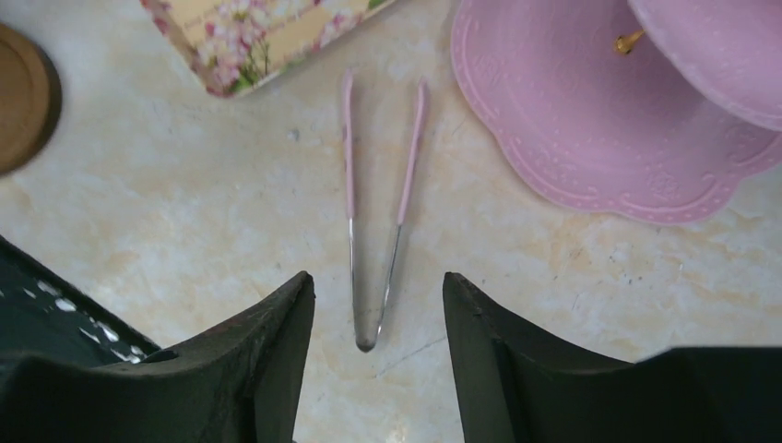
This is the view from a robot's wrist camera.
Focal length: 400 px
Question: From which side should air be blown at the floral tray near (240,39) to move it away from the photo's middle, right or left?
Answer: right

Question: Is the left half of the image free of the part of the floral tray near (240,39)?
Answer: no

